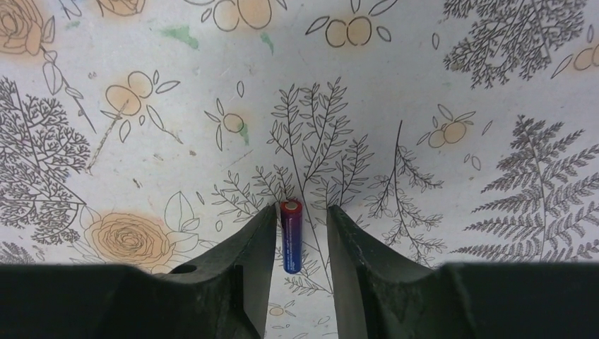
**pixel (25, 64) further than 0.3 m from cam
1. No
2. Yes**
1

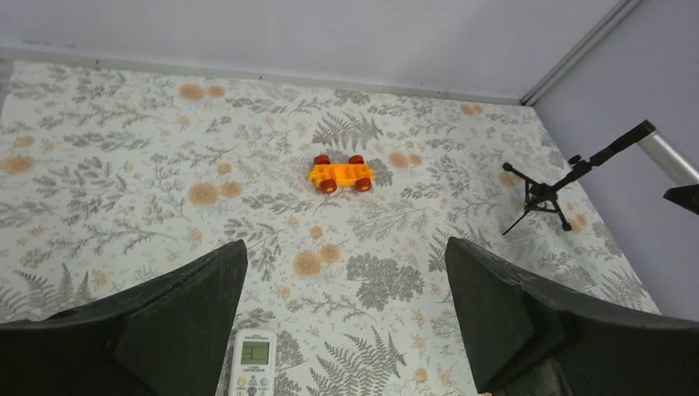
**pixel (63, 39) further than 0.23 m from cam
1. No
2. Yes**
2

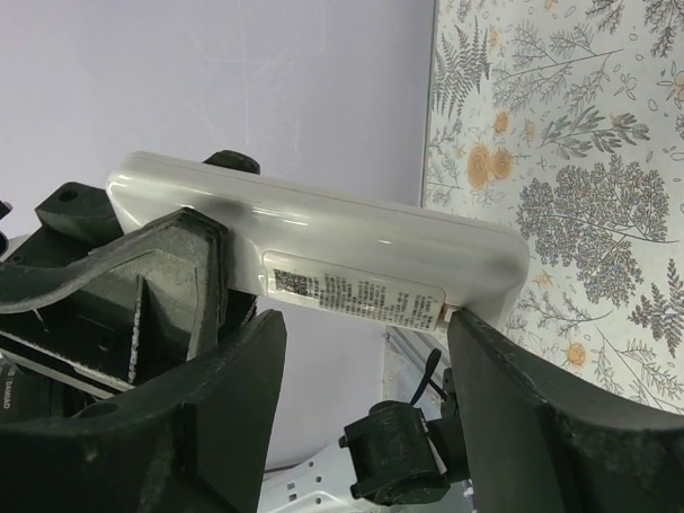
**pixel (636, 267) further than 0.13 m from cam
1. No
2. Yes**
2

